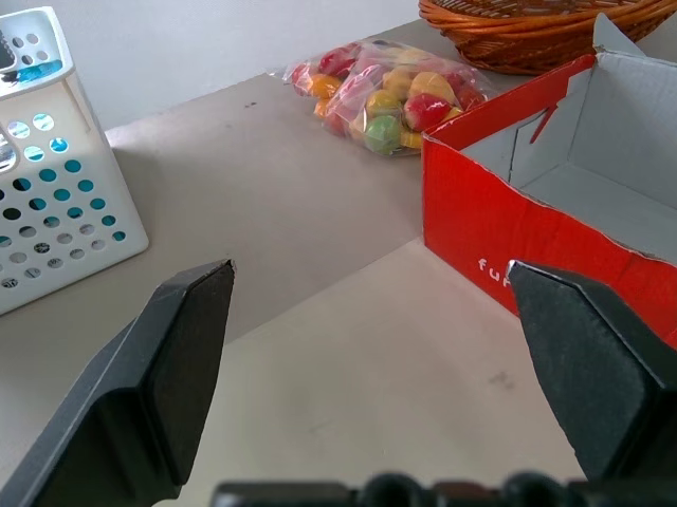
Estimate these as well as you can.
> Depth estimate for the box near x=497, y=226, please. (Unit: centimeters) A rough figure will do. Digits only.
20
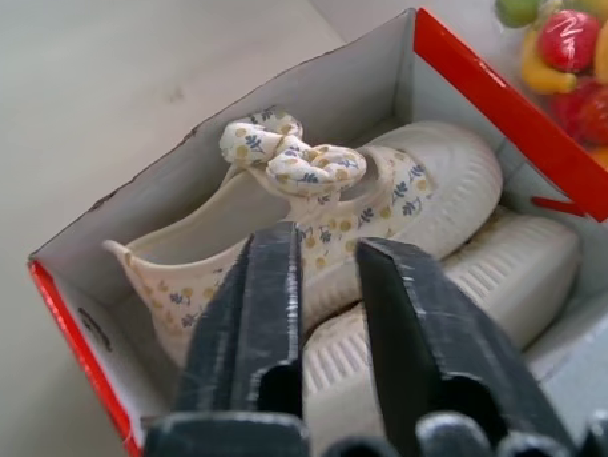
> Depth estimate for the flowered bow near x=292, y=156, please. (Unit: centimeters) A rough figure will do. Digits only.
21
